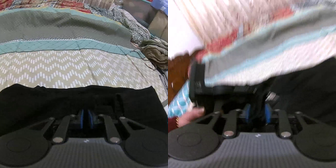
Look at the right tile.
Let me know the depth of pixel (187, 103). ~29.5 in.
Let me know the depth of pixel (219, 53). ~40.7 in.
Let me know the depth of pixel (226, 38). ~46.6 in.
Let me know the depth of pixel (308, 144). ~1.6 in.
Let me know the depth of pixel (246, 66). ~23.3 in.
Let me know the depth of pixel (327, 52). ~9.6 in.
